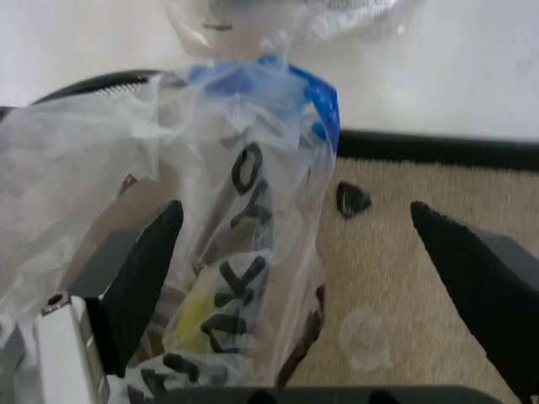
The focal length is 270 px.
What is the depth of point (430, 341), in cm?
36.0
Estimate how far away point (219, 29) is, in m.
0.334
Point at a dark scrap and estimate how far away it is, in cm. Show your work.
Position in the image: (351, 199)
Edge pixels: (336, 205), (363, 190)
Span in pixels = sqrt((363 - 336)**2 + (205 - 190)**2) = 31 px
True span ~ 5.3 cm
Depth = focal length * true span / span in pixels = 270 * 5.3 / 31 = 46.2 cm
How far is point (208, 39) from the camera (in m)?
0.346
